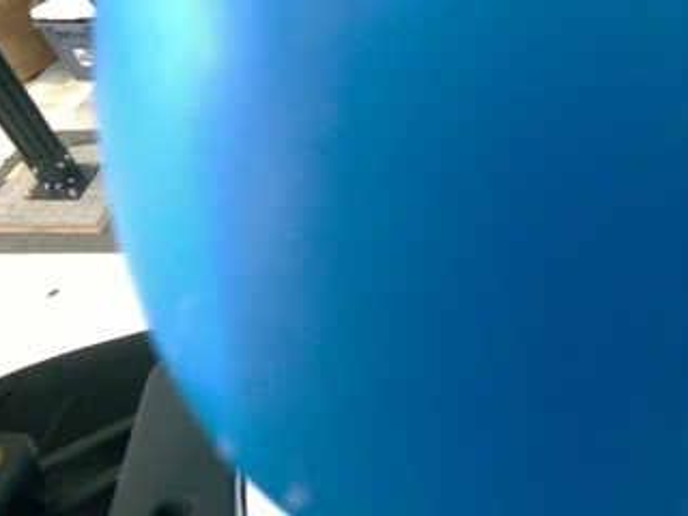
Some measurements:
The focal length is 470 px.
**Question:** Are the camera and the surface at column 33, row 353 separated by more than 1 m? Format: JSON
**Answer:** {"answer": true}

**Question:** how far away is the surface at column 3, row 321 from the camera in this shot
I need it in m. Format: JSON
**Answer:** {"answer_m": 1.50}

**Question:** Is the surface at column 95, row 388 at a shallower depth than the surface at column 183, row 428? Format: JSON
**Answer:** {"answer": false}

